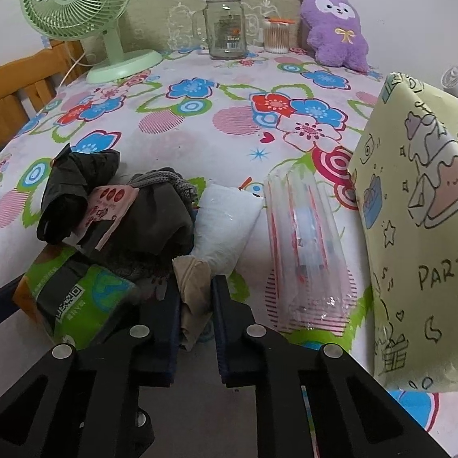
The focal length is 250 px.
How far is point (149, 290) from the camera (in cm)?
14.2
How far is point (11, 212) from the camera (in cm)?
20.9
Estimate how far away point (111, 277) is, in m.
0.121
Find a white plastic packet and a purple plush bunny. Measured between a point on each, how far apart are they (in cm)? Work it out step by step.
White plastic packet: pixel (228, 214), depth ≈ 13.3 cm
Purple plush bunny: pixel (338, 42), depth ≈ 32.1 cm
Offset across the image ≈ 41.6 cm
Depth offset = 32.1 - 13.3 = 18.8 cm
Straight-line distance = √(offset across the image² + depth offset²) = √(41.6² + 18.8²) = 45.7 cm
